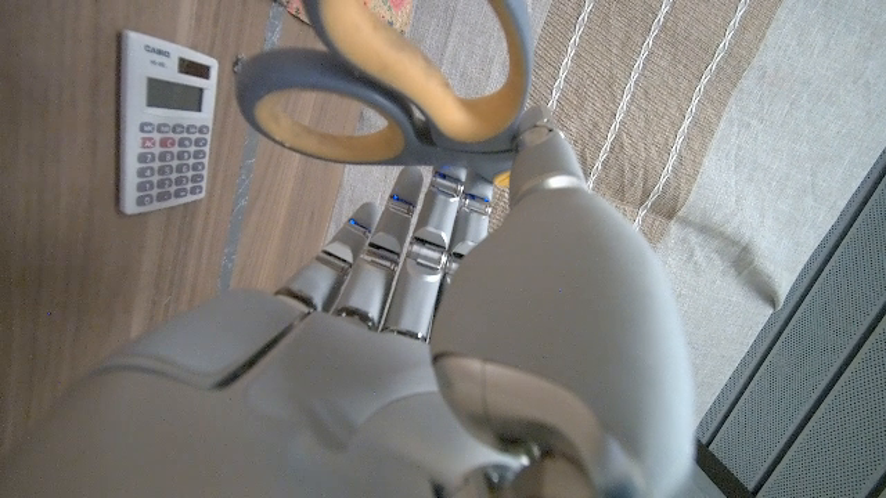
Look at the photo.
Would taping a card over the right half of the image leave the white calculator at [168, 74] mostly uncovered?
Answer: yes
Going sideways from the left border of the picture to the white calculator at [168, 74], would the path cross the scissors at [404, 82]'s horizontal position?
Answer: no
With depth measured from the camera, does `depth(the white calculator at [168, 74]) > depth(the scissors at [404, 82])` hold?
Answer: yes
